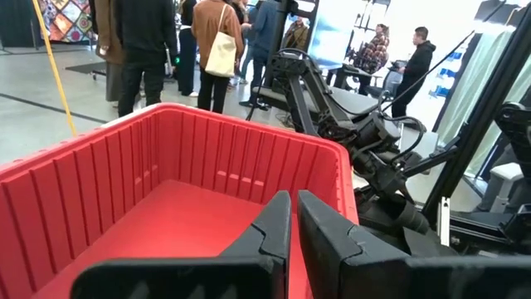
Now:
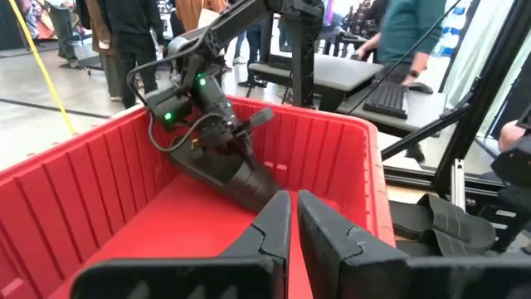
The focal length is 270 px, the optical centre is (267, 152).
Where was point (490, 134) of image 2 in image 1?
[480, 175]
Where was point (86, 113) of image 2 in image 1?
[87, 116]
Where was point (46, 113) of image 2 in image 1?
[47, 112]
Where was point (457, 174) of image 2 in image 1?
[443, 212]
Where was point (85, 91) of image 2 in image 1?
[88, 95]
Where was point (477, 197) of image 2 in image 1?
[461, 236]
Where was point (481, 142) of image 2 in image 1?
[471, 182]
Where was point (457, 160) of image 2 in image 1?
[444, 198]
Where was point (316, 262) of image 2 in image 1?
on the gripper
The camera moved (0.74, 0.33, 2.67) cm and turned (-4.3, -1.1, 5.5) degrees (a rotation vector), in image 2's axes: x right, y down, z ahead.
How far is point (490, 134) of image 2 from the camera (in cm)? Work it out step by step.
Same point in image 1: (480, 175)
Lens distortion: small
Without the rotation = (480, 175) rotated by (4.3, 1.1, -5.5) degrees = (489, 134)
Parallax in x = 489 - 490 = -1 px, too small to triangulate
Depth ≈ 322.4 cm
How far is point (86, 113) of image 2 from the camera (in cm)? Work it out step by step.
Same point in image 1: (87, 116)
Lens distortion: small
Without the rotation = (87, 116) rotated by (4.3, 1.1, -5.5) degrees = (89, 113)
Parallax in x = 89 - 86 = 3 px, too small to triangulate
Depth ≈ 268.2 cm
